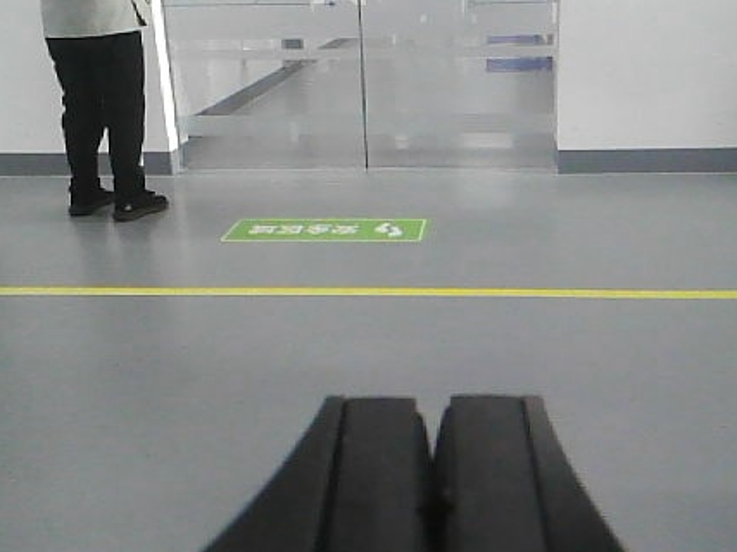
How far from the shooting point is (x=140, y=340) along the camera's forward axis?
235.7cm

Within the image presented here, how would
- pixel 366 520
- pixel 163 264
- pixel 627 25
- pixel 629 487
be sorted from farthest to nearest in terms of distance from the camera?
1. pixel 627 25
2. pixel 163 264
3. pixel 629 487
4. pixel 366 520

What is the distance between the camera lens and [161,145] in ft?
13.09

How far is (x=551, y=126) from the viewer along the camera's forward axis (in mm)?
3718

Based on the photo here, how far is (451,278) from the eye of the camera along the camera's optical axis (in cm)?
264.3

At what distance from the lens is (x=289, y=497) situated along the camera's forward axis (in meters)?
0.10

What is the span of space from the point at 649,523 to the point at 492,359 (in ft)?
2.21

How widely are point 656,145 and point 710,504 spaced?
242.1 cm

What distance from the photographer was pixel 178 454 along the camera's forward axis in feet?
6.00

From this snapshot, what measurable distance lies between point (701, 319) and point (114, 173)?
2226 mm

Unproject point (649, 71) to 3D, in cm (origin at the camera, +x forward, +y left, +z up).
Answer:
(357.3, -121.7, 88.4)

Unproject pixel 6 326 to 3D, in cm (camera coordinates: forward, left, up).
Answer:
(249.4, 101.6, -13.9)

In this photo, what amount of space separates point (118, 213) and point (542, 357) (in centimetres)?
194.2

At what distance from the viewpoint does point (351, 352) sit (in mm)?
2217

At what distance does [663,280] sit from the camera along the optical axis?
8.373 ft

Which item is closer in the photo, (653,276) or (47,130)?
(653,276)

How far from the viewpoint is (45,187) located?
3.96 metres

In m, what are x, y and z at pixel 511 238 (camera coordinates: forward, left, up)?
(2.962, -0.504, 0.130)

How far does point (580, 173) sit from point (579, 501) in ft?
12.48

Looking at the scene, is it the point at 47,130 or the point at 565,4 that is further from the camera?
the point at 47,130

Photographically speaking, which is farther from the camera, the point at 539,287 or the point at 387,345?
the point at 539,287

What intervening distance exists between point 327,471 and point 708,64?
383.4cm

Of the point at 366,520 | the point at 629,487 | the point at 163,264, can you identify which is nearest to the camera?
the point at 366,520
